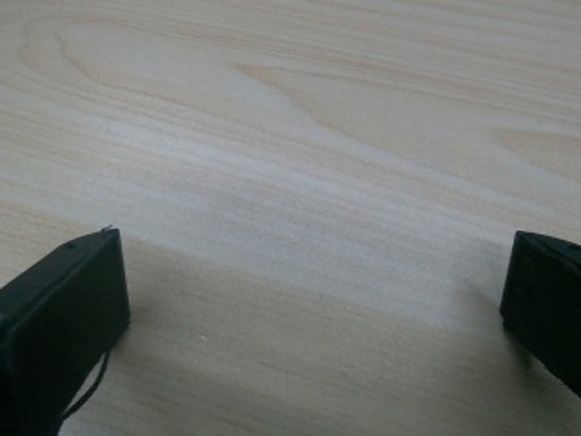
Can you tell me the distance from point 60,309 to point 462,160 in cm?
11.2

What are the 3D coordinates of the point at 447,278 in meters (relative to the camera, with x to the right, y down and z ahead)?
(0.041, 0.016, 0.104)

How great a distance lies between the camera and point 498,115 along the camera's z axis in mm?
130

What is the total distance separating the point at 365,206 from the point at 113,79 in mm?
95

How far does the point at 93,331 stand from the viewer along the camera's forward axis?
0.228ft

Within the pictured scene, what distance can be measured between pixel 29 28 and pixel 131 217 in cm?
9.5

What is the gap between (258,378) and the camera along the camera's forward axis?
92 millimetres

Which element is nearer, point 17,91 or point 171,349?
point 171,349

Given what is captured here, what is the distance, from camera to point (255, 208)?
11.2cm

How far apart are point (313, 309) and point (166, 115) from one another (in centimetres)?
7.7

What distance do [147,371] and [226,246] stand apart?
0.036 m

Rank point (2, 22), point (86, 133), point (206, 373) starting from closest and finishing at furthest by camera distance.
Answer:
1. point (206, 373)
2. point (86, 133)
3. point (2, 22)

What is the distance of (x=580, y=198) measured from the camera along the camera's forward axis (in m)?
0.116

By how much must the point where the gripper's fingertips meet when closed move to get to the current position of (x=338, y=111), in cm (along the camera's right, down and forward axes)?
(1.0, -4.1, 1.6)

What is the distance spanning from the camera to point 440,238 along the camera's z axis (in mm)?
109

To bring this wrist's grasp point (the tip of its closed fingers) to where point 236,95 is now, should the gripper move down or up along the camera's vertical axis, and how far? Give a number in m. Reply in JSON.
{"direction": "up", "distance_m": 0.047}

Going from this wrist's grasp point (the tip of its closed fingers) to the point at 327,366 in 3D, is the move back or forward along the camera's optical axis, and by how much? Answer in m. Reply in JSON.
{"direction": "back", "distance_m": 0.019}

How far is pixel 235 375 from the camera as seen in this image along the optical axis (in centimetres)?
9.2

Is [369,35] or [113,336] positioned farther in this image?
[369,35]

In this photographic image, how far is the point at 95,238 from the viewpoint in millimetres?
74

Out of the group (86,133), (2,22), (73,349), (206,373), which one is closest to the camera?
(73,349)

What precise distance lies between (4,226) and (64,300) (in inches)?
2.54

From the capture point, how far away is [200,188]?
4.50 inches

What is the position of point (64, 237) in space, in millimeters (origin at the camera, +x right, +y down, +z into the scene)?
(-62, 5, 106)

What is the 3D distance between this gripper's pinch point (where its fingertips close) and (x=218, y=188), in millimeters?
31

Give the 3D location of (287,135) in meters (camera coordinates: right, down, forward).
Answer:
(-0.001, -0.026, 0.124)
